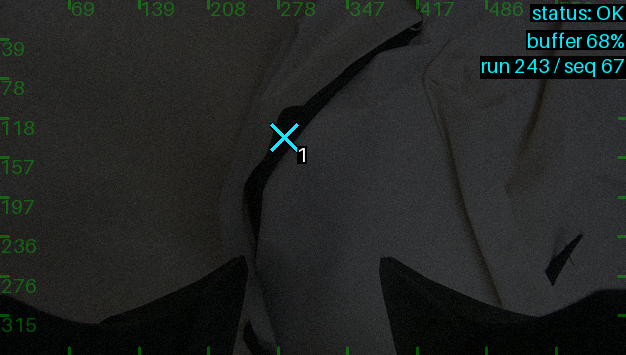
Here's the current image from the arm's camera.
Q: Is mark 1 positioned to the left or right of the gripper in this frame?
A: left
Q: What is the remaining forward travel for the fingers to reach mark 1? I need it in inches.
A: 1.1
